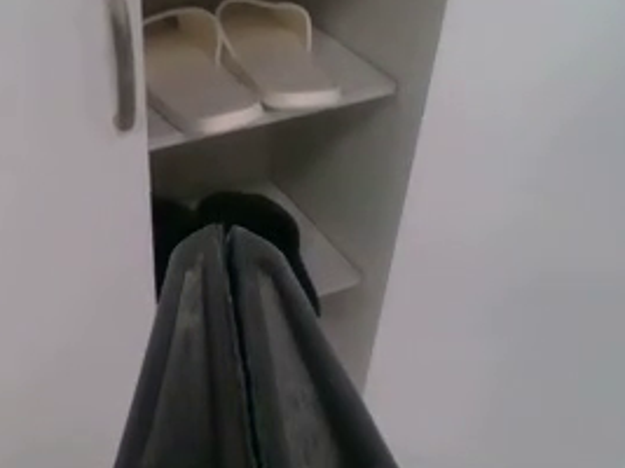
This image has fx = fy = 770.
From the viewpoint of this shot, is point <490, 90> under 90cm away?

yes

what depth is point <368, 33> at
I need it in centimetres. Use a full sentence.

The range from the camera to point <368, 33> is 50.3cm.

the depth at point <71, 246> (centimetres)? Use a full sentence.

Seen from the camera, point <71, 246> lies at a depth of 37.9cm.

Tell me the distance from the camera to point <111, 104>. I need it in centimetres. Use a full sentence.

The scene depth at point <111, 104> is 35.2cm.

